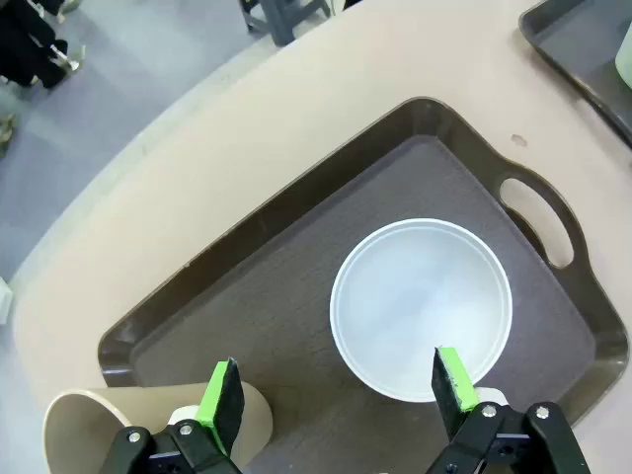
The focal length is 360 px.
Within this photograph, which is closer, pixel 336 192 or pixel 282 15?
pixel 336 192

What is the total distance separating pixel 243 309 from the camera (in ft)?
0.945

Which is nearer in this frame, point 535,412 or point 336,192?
point 535,412

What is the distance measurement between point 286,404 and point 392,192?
190mm

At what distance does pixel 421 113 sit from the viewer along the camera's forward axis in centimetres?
28.0

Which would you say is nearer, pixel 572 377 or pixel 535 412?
pixel 535 412

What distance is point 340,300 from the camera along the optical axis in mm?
223

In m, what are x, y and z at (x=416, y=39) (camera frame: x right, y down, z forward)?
(0.105, -0.213, 0.323)

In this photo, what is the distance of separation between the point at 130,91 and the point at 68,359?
1.766m

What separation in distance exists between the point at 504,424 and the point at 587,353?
8.44 inches

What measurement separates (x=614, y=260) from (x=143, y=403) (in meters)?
0.353

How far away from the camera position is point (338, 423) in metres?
0.251

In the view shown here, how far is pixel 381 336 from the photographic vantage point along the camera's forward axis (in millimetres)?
248

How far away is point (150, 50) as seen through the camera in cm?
168.4

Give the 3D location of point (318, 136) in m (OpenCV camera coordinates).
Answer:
(0.003, -0.096, 0.315)

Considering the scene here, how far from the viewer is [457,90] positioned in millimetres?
299

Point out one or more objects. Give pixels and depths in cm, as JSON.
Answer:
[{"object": "tan cup", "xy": [148, 403], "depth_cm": 13.5}, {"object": "pale bowl", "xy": [422, 308], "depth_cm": 25.0}]

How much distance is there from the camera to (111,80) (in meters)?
1.700
